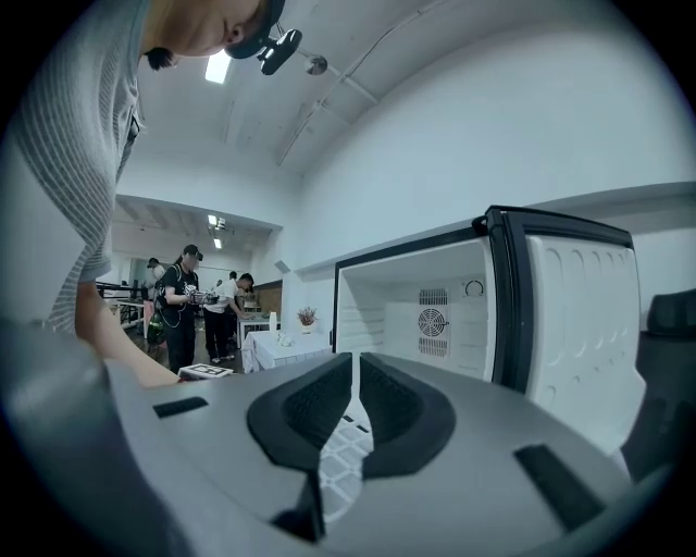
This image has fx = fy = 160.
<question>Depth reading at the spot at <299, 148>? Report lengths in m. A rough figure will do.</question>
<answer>1.8 meters</answer>
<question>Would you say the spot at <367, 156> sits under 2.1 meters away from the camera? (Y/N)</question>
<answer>Y</answer>
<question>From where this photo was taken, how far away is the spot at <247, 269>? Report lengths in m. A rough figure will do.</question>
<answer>4.2 meters</answer>
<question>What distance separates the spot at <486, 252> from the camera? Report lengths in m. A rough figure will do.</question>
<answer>0.2 meters</answer>
